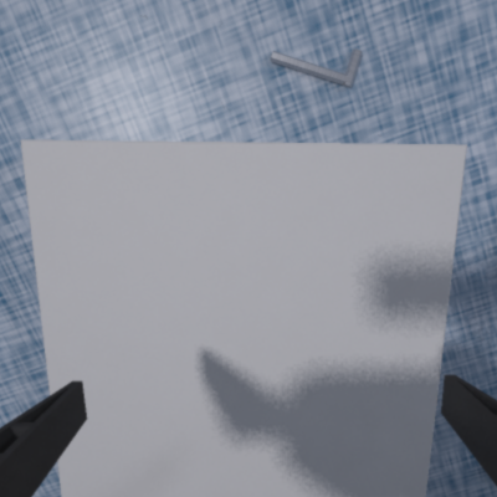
The camera's distance to the hex key comes out to 19.9 cm.
The depth of the box at (246,323) is 20.9 cm.
In this image, the hex key sits on the gripper's right.
For pointing at the hex key, the required shift in the wrist image is up.
